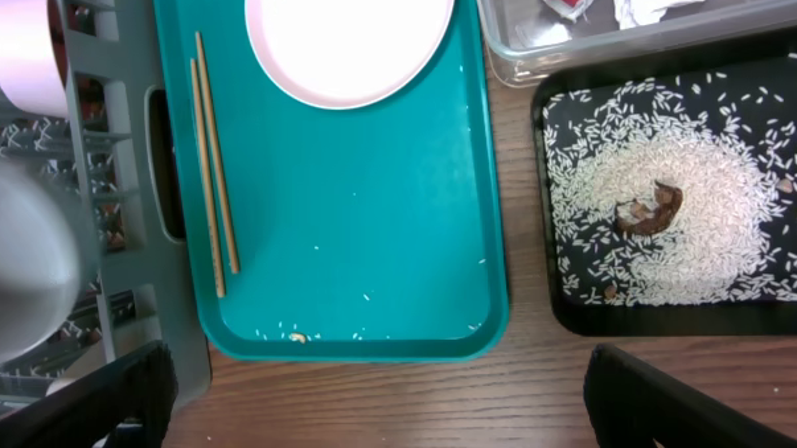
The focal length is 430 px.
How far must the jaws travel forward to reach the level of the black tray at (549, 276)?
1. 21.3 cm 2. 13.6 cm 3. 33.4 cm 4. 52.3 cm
1

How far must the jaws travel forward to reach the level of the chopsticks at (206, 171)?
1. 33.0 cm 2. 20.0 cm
1

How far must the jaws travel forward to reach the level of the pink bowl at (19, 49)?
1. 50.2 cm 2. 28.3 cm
2

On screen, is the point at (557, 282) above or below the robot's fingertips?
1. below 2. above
2

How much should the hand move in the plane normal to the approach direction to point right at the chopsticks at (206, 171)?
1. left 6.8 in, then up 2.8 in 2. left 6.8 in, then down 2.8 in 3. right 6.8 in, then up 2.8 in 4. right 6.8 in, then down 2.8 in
2

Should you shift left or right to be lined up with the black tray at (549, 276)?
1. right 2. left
1

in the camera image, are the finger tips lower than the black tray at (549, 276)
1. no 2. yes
2

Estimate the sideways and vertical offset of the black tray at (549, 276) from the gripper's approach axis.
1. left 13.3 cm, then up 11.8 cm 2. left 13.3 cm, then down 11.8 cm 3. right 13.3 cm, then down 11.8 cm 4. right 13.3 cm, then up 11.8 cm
3

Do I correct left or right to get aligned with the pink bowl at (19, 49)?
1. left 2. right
1

